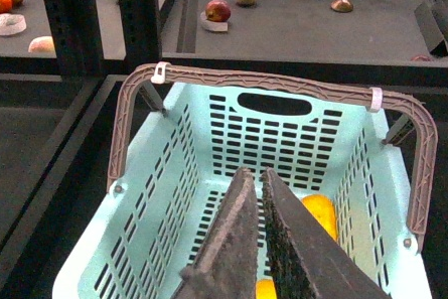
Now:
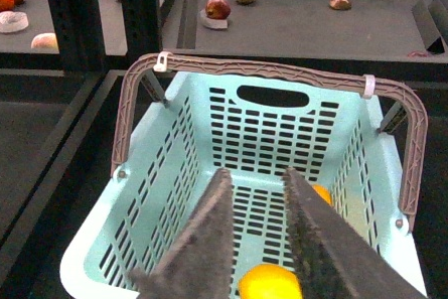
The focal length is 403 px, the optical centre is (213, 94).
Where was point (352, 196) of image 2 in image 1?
[357, 209]
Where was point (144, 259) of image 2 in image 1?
[142, 275]
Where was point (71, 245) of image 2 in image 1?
[66, 264]
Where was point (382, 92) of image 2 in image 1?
[389, 105]
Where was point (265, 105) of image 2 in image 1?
[266, 113]
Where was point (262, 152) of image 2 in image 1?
[263, 161]
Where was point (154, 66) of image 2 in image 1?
[152, 78]
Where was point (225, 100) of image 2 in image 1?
[225, 107]
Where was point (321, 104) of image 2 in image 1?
[324, 112]
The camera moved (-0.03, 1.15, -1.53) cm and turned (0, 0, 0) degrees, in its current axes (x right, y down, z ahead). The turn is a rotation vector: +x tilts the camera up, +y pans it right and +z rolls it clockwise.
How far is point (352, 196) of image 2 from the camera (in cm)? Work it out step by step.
Same point in image 1: (357, 209)
Lens distortion: small
Without the rotation = (357, 209) rotated by (0, 0, 0) degrees = (357, 209)
Parallax in y = 209 - 196 = 13 px
Pixels from centre = 209 - 94 = 115 px
Depth = (focal length * move down - pixels from centre * move ahead) / parallax = (403 * 1.15 - 115 * (-1.53)) / 13 = (463.45 - (-175.95)) / 13 = 639.4 / 13 = 49.2 cm
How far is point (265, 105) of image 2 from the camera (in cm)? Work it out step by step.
Same point in image 1: (266, 113)
Lens distortion: small
Without the rotation = (266, 113) rotated by (0, 0, 0) degrees = (266, 113)
Parallax in y = 113 - 105 = 8 px, too small to triangulate
Depth ≈ 60.5 cm
